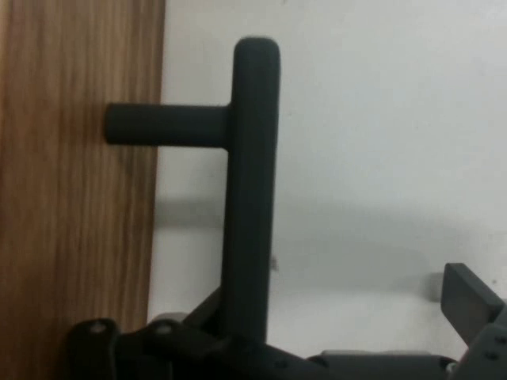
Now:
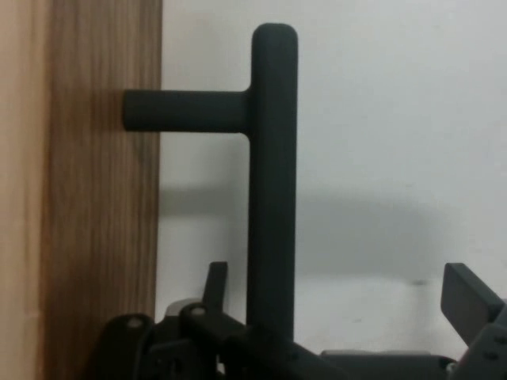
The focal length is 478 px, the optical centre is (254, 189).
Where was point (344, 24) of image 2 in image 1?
out of view
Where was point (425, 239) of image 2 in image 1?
out of view
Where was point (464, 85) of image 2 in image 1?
out of view
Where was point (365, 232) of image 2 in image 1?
out of view
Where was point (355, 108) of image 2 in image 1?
out of view
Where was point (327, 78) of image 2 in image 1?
out of view
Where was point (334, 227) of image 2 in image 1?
out of view
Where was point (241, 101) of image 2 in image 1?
moved
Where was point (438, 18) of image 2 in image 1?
out of view
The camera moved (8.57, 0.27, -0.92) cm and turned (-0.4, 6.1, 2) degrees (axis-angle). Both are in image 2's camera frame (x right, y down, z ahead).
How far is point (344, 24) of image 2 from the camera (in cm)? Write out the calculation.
Same point in image 1: out of view, so can't triangulate
Estimated depth ≈ 22.3 cm
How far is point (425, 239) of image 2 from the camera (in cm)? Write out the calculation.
Same point in image 1: out of view, so can't triangulate
Estimated depth ≈ 22.1 cm
